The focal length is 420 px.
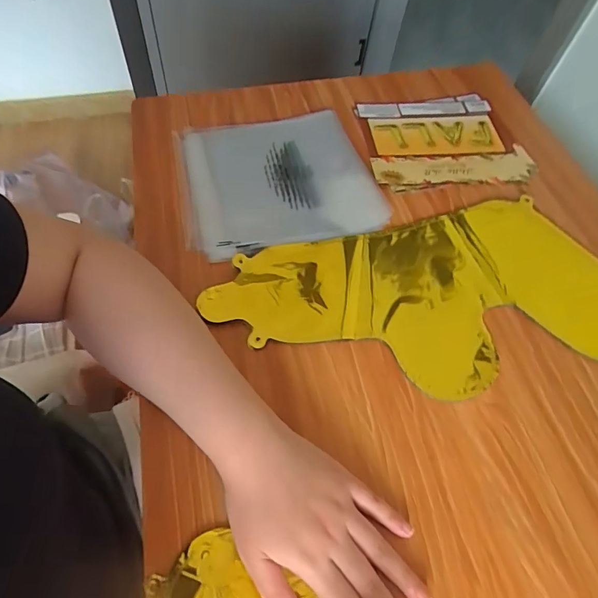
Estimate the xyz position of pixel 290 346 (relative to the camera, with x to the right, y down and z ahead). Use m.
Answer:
(-0.009, 0.044, 0.393)

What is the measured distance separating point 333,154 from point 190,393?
342mm

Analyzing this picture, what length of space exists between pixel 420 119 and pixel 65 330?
659mm

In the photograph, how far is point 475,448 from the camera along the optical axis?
0.365m

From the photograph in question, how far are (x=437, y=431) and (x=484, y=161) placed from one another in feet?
1.149

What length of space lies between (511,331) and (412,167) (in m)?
0.231

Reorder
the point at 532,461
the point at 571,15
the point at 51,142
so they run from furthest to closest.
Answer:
the point at 51,142, the point at 571,15, the point at 532,461

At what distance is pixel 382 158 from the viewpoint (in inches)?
20.91

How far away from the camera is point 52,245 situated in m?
0.325

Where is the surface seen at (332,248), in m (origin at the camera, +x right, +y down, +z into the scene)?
(0.034, -0.055, 0.451)

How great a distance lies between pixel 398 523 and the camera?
32.0 centimetres

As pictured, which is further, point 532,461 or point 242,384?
point 532,461

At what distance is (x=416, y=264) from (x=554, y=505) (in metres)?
0.239

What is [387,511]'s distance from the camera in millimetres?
321

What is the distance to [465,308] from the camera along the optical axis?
43.0 centimetres

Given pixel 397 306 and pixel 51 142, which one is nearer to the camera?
pixel 397 306

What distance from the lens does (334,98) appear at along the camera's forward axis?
0.595 metres

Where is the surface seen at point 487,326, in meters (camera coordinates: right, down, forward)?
(0.180, 0.026, 0.419)

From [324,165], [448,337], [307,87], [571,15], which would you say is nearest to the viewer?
[448,337]

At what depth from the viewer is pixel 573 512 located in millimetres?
348

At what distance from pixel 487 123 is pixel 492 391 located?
1.234ft

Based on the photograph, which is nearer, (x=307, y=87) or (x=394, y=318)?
(x=394, y=318)

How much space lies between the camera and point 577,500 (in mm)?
353
